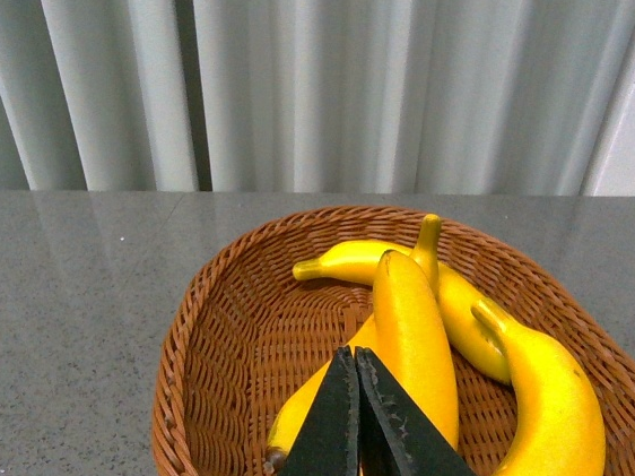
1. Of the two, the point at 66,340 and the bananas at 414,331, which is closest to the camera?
The bananas at 414,331 is the nearer one.
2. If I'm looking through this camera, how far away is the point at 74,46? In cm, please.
53.5 centimeters or so.
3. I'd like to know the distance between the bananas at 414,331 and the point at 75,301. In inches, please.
Roughly 12.0 inches in a straight line.
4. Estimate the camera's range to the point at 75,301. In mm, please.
About 390 millimeters.
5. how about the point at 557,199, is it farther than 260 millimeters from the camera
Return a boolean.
true
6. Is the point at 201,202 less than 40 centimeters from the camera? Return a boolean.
false
